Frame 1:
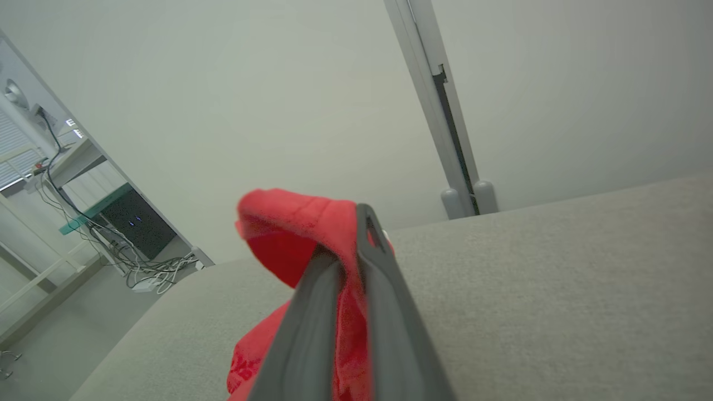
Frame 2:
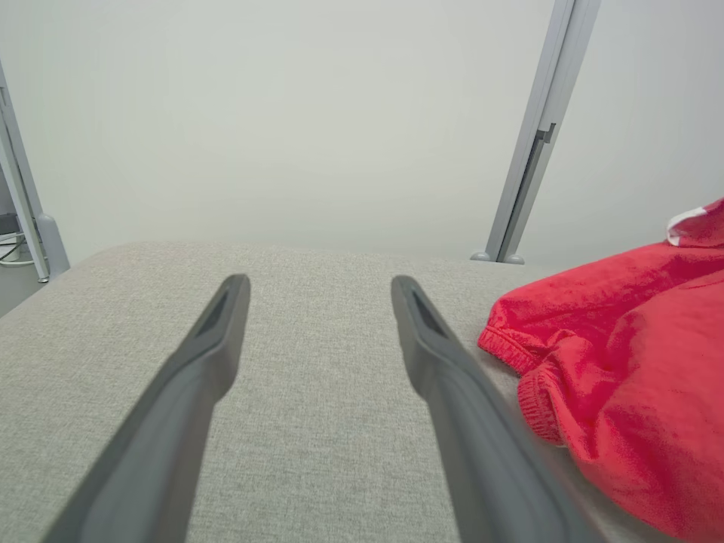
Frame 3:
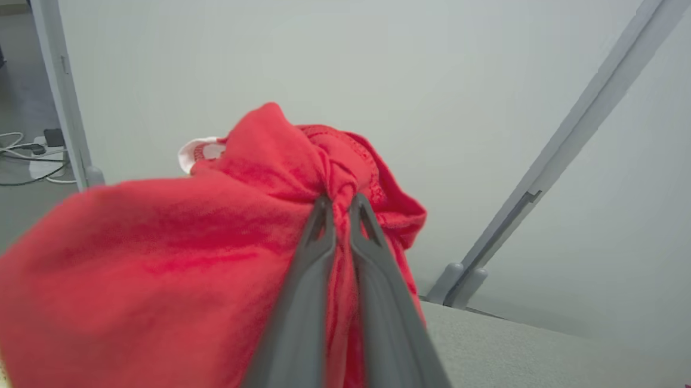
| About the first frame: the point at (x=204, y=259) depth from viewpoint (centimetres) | 108.2 |
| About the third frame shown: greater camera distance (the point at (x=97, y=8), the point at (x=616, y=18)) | point at (x=97, y=8) |
